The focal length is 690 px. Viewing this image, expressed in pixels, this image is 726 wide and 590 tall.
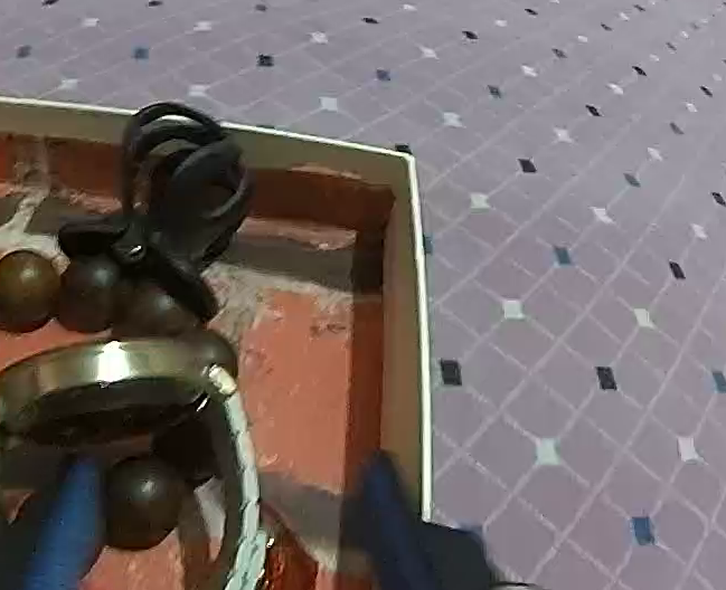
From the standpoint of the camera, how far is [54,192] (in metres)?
0.210

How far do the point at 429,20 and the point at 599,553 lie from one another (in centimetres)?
27.7

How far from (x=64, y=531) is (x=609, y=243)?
0.220 meters

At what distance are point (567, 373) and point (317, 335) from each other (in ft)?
0.257

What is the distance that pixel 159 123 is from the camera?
0.565ft

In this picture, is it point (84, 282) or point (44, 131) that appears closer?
point (84, 282)

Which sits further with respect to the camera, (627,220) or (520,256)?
(627,220)

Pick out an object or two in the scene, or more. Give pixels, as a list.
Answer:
- brick-patterned tray (404,372)

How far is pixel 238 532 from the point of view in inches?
4.68

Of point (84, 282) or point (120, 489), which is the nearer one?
point (120, 489)

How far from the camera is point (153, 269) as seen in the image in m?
0.168

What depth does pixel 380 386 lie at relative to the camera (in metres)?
0.186

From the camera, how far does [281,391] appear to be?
0.178m

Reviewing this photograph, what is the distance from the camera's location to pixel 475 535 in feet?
0.542

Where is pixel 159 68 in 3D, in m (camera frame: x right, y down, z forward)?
(-0.082, -0.095, 0.269)

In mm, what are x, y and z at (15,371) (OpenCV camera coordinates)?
(-60, 13, 109)

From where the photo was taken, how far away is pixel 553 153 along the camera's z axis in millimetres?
285

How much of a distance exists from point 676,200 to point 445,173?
112mm
